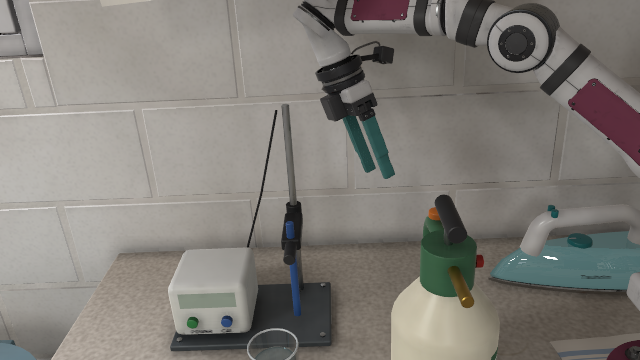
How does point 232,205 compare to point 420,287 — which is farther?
point 232,205

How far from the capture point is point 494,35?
0.615m

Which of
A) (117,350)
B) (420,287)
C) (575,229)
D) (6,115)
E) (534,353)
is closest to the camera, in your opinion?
(420,287)

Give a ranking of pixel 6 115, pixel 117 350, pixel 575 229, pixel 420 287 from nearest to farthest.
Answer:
pixel 420 287
pixel 117 350
pixel 6 115
pixel 575 229

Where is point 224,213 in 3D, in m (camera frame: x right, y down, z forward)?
(-0.196, 0.069, 1.107)

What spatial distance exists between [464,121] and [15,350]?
0.992 m

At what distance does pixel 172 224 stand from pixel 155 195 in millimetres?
72

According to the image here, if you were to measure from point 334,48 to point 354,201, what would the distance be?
16.09 inches

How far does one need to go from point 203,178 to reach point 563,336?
27.66 inches

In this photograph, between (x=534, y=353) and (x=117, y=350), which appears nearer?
(x=534, y=353)

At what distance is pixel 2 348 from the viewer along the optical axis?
108.2 centimetres

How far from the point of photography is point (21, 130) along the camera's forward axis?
3.393 ft

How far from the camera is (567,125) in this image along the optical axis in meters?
1.019

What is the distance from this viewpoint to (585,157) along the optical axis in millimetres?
1046

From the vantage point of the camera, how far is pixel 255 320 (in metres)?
0.907

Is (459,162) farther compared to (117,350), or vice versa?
(459,162)

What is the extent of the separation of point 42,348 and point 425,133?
1010 mm

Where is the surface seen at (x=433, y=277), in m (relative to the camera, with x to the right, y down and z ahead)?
(0.134, 0.115, 0.636)

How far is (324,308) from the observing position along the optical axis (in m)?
0.926

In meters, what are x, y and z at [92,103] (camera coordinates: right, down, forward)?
(-0.427, -0.144, 1.010)

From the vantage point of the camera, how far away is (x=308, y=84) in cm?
99.0

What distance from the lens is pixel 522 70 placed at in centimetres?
61.7

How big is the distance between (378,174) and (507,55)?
481 mm
